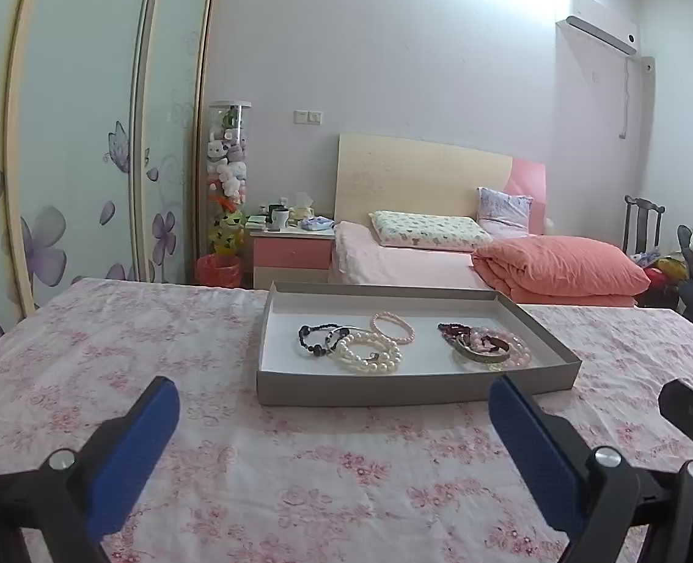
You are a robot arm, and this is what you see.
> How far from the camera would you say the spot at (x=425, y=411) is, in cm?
30.6 cm
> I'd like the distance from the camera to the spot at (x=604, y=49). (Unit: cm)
205.7 cm
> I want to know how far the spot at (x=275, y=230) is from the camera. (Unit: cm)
200.6 cm
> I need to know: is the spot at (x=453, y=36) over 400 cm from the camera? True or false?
False
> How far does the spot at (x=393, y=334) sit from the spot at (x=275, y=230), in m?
1.668 m
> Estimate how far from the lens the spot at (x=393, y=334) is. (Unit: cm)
43.2 cm
